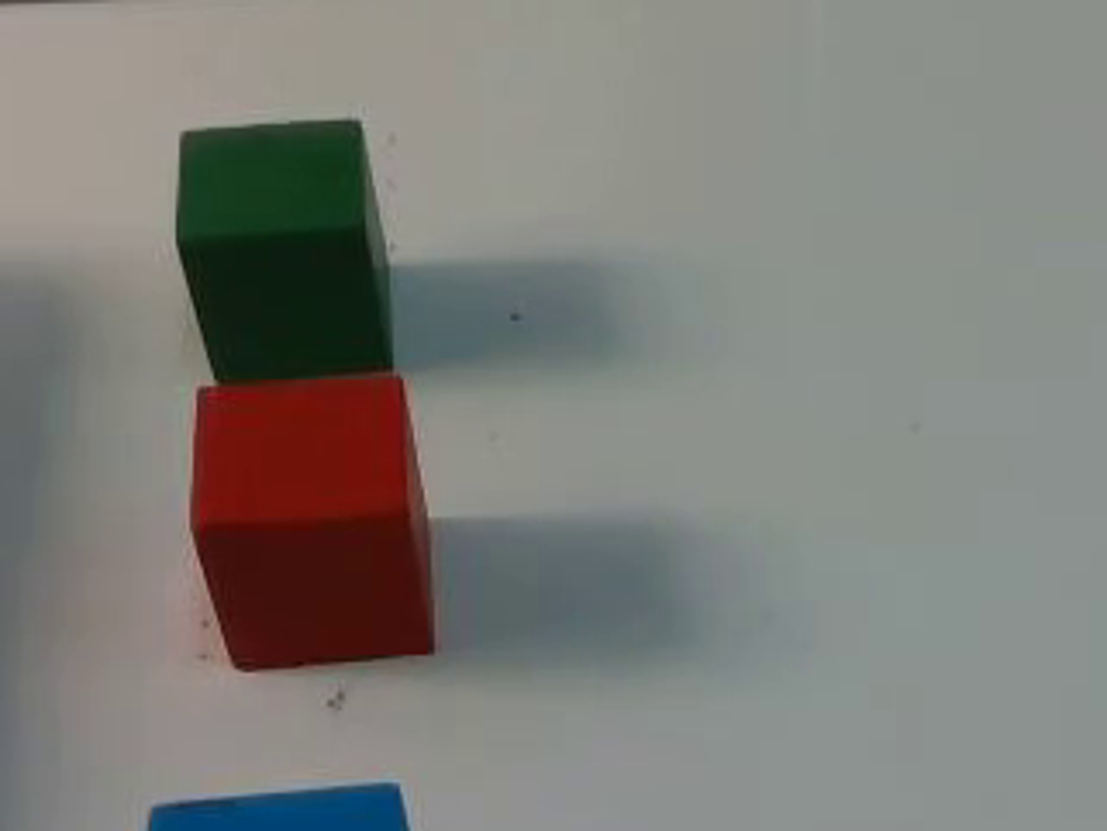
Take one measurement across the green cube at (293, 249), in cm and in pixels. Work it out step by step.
Real size ~ 5.0 cm
Endpoints: (185, 258), (381, 243)
Size in the image = sqrt((381 - 185)**2 + (258 - 243)**2) = 197 px
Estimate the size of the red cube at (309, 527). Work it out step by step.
Real size ~ 6.8 cm
Endpoints: (297, 380), (321, 661)
Size in the image = sqrt((321 - 297)**2 + (661 - 380)**2) = 282 px
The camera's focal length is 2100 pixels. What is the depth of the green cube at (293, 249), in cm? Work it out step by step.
Distance from the camera = focal length * real size / size in the image = 2100 * 5.0 / 197 = 53.3 cm
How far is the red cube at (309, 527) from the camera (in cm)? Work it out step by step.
Distance from the camera = focal length * real size / size in the image = 2100 * 6.8 / 282 = 50.6 cm
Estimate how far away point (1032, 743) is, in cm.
50.5
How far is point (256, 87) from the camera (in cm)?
68.5
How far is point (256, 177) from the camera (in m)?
0.563
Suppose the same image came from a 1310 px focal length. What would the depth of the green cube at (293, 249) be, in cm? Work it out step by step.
Distance from the camera = focal length * real size / size in the image = 1310 * 5.0 / 197 = 33.2 cm
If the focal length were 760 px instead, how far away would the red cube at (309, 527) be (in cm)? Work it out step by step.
Distance from the camera = focal length * real size / size in the image = 760 * 6.8 / 282 = 18.3 cm
